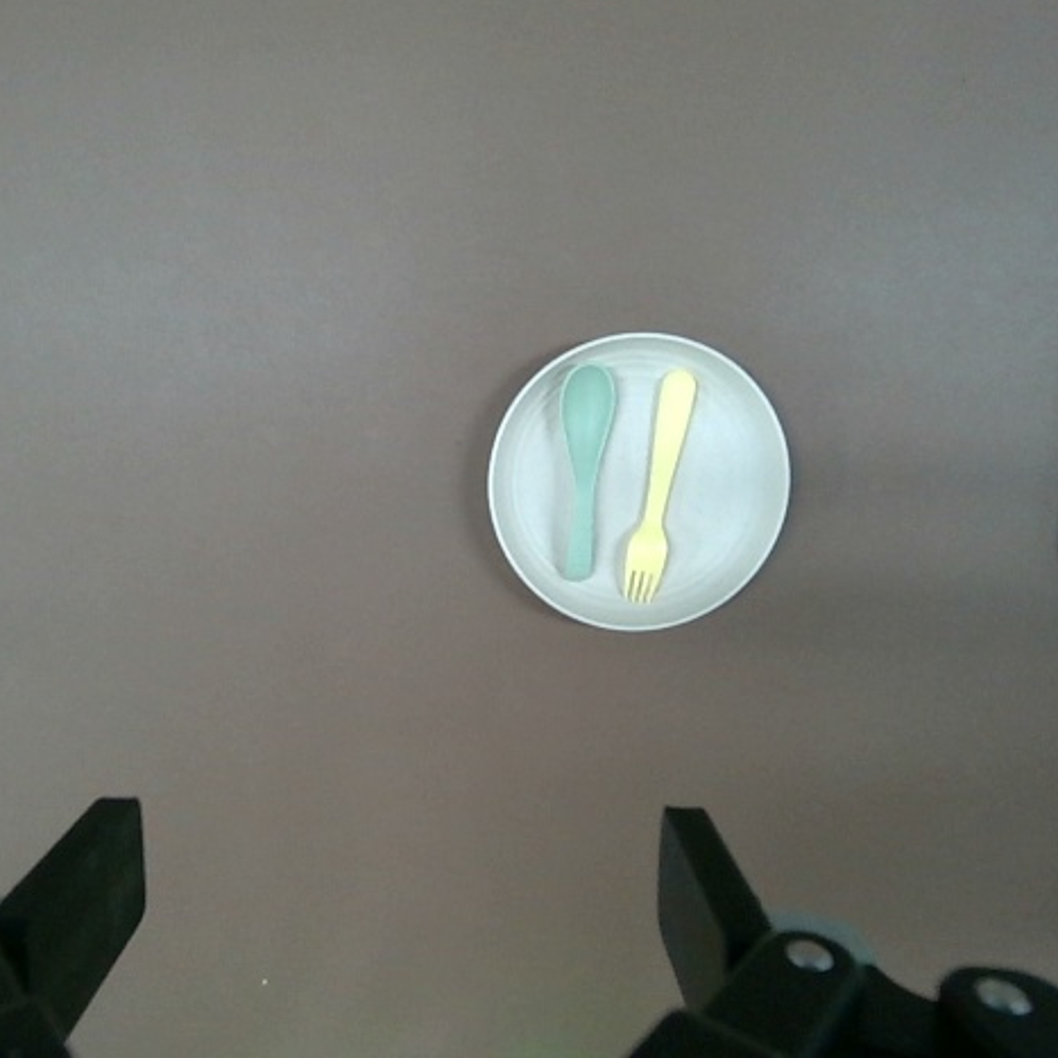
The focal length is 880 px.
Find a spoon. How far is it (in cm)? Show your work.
Position in the image: (590, 395)
Endpoints: (587, 365), (587, 576)
Apparent size = 576 - 365 = 211 px
Actual size ≈ 14.4 cm
Depth = focal length · actual size / apparent size = 880 · 14.4 / 211 = 60.1 cm
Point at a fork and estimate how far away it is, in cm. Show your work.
Position in the image: (644, 565)
Endpoints: (637, 601), (683, 370)
Apparent size = √((683 - 637)² + (601 - 370)²) = 236 px
Actual size ≈ 16.0 cm
Depth = focal length · actual size / apparent size = 880 · 16.0 / 236 = 59.7 cm
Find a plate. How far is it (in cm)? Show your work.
Position in the image: (730, 490)
Endpoints: (488, 482), (789, 482)
Apparent size = 789 - 488 = 301 px
Actual size ≈ 20.3 cm
Depth = focal length · actual size / apparent size = 880 · 20.3 / 301 = 59.3 cm
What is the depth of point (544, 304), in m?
0.59
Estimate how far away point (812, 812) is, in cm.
63.5
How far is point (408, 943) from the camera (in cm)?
66.2
